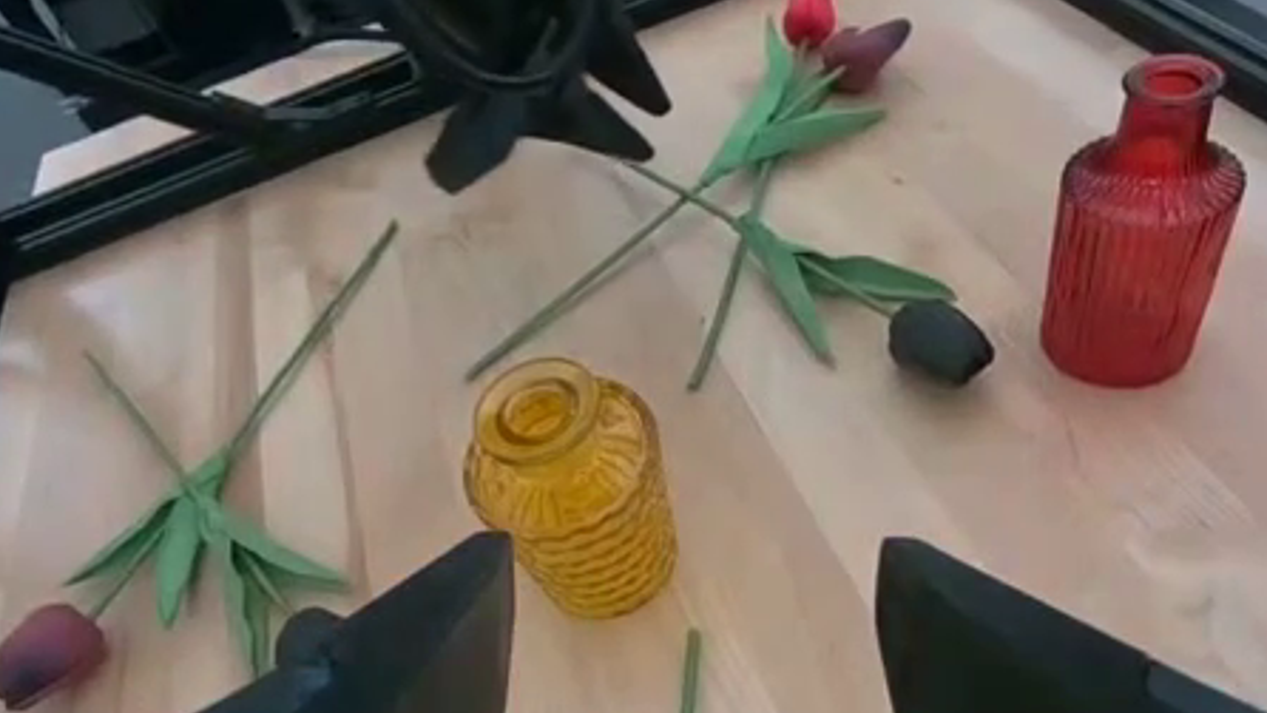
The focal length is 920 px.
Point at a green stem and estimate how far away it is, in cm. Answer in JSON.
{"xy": [688, 671], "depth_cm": 34.5}
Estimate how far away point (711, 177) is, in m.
0.529
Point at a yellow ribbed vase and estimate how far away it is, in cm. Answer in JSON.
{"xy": [563, 458], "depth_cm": 30.6}
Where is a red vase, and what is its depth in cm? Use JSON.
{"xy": [1151, 186], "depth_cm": 31.8}
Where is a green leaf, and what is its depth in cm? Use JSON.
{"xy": [177, 549], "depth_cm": 43.1}
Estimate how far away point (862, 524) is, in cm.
36.8
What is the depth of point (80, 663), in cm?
40.2
